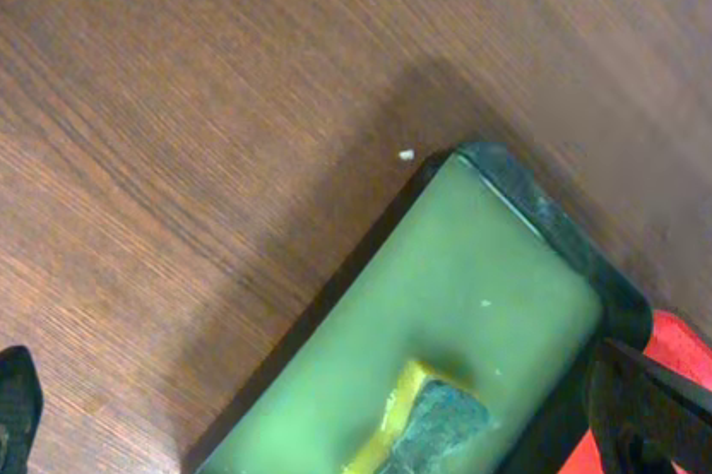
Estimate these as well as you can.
Q1. How much lateral travel brings the tool tip in line with the smaller dark green rectangular tray at (486, 262)?
A. 11 cm to the right
B. 11 cm to the left
A1. A

Q2. Give the distance from the end effector fingertips to the yellow-and-green sponge at (427, 425).
A. 26 cm
B. 13 cm
A2. A

Q3. left or right to line up w/ the red tray at (694, 356)?
A. left
B. right
A3. B

Q4. how far forward along the tool axis is the smaller dark green rectangular tray at (486, 262) relative to the finger tips
A. 23 cm
B. 12 cm
A4. A

